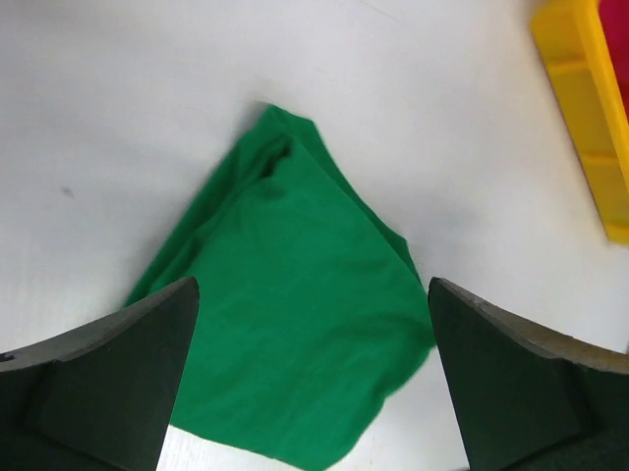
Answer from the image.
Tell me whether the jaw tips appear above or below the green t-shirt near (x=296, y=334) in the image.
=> above
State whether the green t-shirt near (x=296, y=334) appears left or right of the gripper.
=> left
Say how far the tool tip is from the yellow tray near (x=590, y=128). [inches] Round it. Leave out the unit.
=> 16
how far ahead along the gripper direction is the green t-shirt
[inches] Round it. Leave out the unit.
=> 2
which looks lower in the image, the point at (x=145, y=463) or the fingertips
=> the point at (x=145, y=463)
